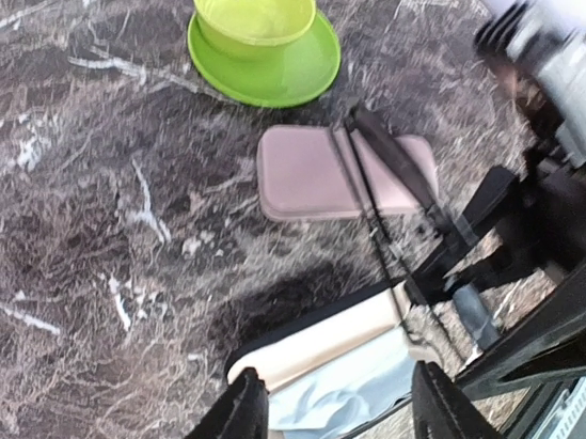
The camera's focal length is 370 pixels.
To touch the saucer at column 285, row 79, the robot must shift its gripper 1.9 inches left, 1.7 inches up and 11.1 inches forward.
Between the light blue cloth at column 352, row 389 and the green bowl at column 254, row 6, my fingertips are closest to the light blue cloth.
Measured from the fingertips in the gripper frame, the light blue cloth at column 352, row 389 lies 0.5 inches right, 6.1 inches down and 4.1 inches forward.
